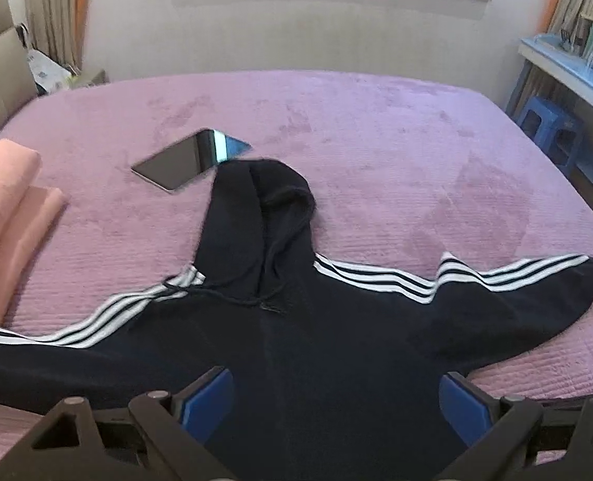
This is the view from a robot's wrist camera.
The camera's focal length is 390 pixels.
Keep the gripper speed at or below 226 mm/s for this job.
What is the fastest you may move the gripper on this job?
You may move the gripper at up to 226 mm/s.
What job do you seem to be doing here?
Probably folding or arranging clothing
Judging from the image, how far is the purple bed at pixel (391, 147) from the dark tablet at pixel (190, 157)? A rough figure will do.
Approximately 514 mm
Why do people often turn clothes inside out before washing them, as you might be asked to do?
It helps protect the outer surface from fading and wear.
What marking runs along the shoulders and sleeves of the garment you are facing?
White stripes run side by side along the shoulders and sleeves.
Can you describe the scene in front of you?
A black hooded top with white stripes is spread out on a bed with a pinkish-purple cover, and a dark flat-screened device lies near its hood. Peach-coloured soft items are at the left, and a light blue desk and a blue stool are at the right. Two gripper jaws with blue pads reach in from the bottom.
